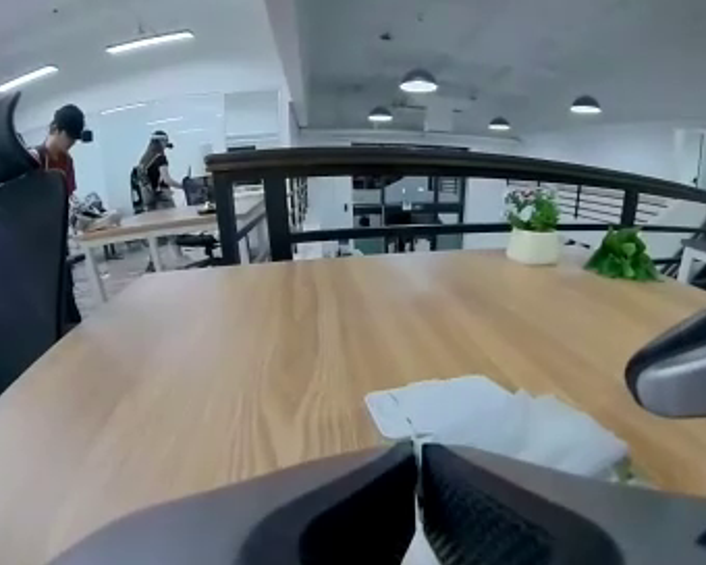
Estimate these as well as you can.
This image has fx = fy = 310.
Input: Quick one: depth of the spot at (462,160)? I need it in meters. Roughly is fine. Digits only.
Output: 0.9
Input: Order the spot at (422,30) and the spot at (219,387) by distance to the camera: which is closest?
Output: spot at (219,387)
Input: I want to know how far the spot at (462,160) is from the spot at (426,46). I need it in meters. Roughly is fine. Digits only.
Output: 4.8
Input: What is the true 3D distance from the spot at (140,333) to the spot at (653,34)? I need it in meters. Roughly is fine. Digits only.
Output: 5.9
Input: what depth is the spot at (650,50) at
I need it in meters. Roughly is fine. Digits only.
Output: 2.8
